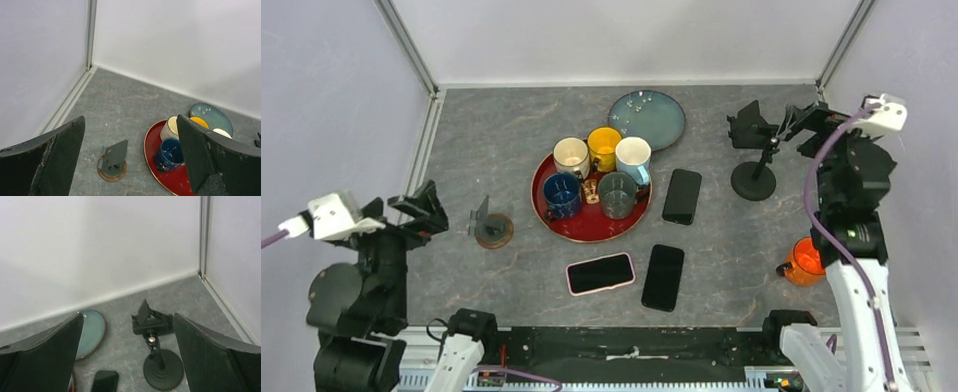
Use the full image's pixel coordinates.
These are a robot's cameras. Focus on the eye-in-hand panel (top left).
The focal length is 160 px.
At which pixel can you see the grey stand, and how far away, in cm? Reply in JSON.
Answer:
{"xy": [116, 155], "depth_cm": 43.8}

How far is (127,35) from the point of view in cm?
73.6

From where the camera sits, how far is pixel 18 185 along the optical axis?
2.57 inches

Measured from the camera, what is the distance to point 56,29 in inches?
19.18

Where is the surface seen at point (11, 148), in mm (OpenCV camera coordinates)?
(-58, 24, 76)

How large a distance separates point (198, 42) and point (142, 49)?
252mm

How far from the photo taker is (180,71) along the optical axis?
0.807 m

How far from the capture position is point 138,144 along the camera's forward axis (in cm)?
58.8

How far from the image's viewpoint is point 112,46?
0.784 m

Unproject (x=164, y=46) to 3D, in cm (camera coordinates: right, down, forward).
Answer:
(14.5, -24.1, 74.0)

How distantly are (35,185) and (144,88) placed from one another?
2.486ft

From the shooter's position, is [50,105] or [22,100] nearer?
[22,100]

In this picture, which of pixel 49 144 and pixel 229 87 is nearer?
pixel 49 144

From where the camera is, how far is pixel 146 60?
31.53 inches

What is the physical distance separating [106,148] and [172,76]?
1.712ft

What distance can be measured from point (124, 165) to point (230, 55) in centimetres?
65.0

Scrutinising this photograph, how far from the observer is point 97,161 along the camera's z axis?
508mm

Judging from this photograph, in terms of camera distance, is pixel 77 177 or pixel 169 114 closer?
pixel 77 177
